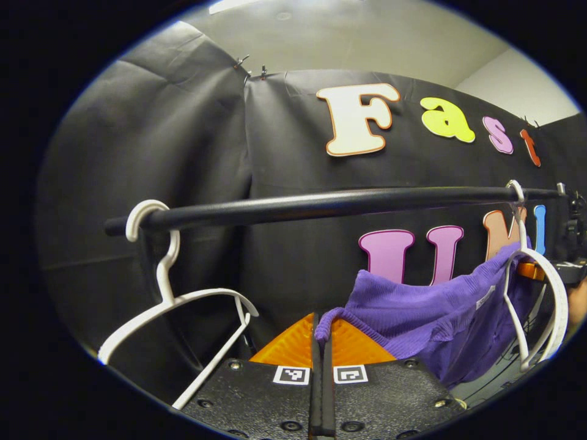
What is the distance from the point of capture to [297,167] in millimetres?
508

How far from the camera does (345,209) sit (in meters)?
0.107

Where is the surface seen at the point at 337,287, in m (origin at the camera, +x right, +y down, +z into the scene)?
(0.107, 0.195, 0.458)

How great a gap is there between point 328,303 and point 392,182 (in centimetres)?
40.1

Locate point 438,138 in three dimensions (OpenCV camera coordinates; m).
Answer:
(0.442, -0.302, 0.437)

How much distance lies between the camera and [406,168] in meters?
0.456

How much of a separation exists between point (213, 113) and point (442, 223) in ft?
2.254

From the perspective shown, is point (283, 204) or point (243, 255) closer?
point (283, 204)

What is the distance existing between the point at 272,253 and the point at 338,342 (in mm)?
392

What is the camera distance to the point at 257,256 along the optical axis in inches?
18.47

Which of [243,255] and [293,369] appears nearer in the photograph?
[293,369]

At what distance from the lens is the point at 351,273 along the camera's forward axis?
1.506 feet

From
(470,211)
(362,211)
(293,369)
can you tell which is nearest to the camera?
(293,369)

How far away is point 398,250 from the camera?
0.445m

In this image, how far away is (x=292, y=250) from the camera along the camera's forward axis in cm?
47.6

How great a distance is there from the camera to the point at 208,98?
368 mm

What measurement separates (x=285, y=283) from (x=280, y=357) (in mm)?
403
